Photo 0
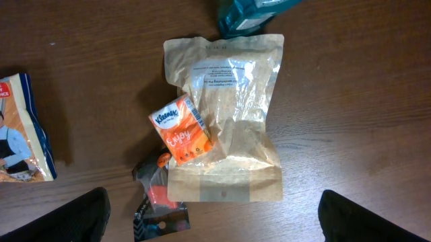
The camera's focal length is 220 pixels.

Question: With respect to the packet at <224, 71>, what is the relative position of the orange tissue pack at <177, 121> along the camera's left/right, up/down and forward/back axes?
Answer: 5.5 cm to the left, 6.0 cm down and 0.1 cm forward.

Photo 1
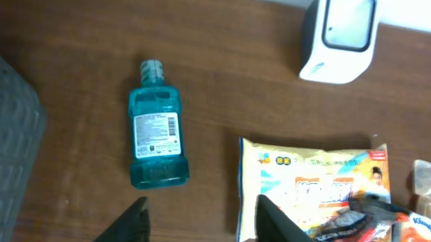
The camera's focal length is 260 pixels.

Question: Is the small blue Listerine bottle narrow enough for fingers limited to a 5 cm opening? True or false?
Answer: False.

